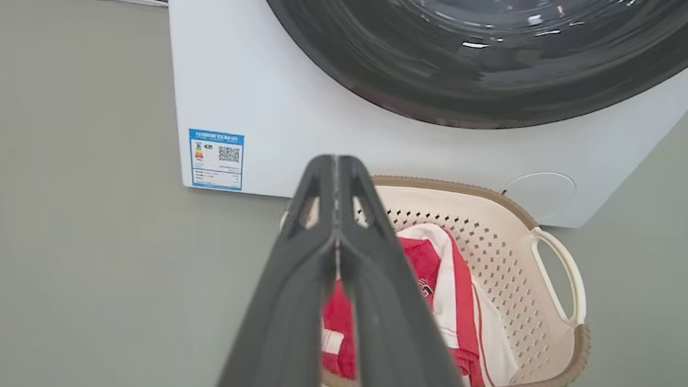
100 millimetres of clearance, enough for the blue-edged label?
Yes.
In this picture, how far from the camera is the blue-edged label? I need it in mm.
609 millimetres.
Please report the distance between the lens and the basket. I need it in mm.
574 millimetres.
